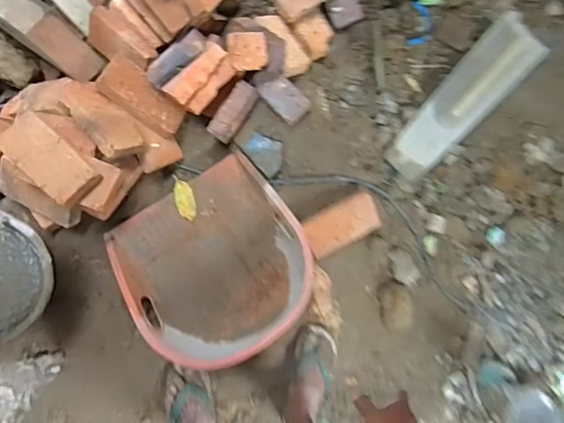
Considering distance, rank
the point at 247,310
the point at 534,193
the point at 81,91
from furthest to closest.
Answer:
1. the point at 534,193
2. the point at 247,310
3. the point at 81,91

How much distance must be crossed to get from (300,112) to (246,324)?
0.545 meters

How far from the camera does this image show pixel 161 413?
1.198 m

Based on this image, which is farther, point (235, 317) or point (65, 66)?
point (235, 317)

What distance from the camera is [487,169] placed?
1300 millimetres

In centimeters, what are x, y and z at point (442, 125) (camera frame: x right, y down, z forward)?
(43.7, -23.4, 122.8)

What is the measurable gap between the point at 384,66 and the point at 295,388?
0.877 meters

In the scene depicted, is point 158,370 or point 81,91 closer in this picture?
point 81,91

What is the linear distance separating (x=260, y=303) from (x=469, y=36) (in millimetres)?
940

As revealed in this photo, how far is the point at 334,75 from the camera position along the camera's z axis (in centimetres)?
121.4

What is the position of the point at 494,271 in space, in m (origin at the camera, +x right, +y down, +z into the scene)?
(0.606, 0.169, 1.301)

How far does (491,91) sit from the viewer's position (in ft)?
4.056

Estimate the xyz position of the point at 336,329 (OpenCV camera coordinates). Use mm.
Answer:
(146, 309, 1230)

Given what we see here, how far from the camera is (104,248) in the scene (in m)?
1.134

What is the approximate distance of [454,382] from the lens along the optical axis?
4.234 feet

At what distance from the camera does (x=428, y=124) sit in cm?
123.0

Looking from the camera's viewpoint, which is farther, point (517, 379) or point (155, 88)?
point (517, 379)

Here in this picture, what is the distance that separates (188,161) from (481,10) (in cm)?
96.3

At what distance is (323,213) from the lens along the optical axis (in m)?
1.180

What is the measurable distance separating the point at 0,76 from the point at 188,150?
0.489 meters

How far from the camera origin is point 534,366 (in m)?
1.304

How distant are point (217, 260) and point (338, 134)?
454 millimetres

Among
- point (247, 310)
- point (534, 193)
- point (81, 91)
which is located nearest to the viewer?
point (81, 91)
